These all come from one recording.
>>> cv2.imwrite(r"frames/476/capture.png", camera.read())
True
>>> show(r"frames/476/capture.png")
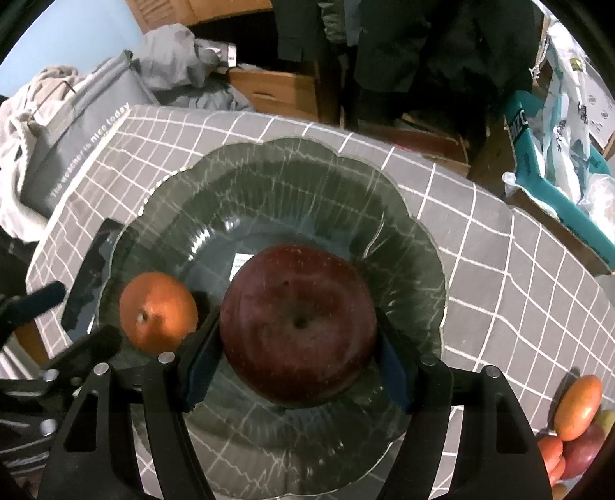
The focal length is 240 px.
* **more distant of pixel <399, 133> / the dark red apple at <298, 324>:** pixel <399, 133>
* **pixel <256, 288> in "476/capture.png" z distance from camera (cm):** 8.7
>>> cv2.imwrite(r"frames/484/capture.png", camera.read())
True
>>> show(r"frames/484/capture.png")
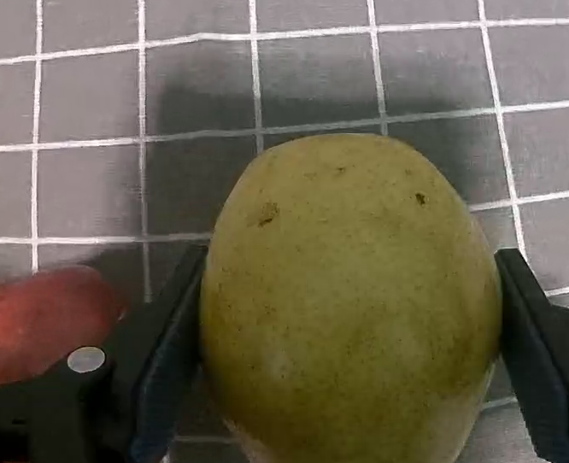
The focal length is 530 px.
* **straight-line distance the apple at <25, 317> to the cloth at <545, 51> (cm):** 18.3
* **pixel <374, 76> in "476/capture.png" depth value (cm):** 29.9
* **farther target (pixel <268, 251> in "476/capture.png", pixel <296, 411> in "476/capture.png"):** pixel <296, 411> in "476/capture.png"
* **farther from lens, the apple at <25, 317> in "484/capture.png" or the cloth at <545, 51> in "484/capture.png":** cloth
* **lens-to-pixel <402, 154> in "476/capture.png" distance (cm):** 18.6
